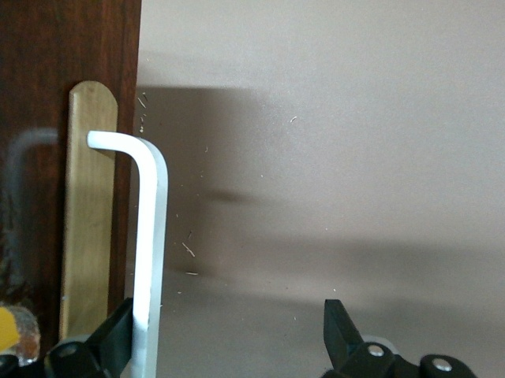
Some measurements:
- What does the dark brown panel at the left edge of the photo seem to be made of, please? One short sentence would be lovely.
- It seems to be made of wood.
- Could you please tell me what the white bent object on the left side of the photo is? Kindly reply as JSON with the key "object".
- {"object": "handle"}
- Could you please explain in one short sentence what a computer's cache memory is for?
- Cache memory keeps frequently used data close to the processor so it can be reached quickly.
- I'm aiming for the white bar handle located at (150, 244): left or right from here? Tell me briefly.
- My answer: left.
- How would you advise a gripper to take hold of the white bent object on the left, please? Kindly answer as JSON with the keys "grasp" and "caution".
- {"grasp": "Close the fingers around the long, upright section.", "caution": "Move gently, as it is attached at its upper end."}
